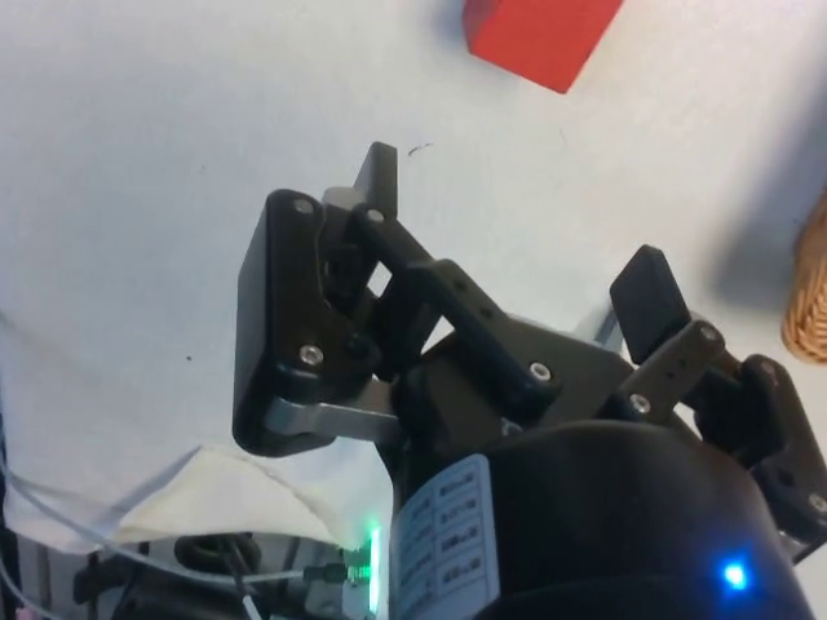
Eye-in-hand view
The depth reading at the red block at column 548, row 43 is 344 mm.
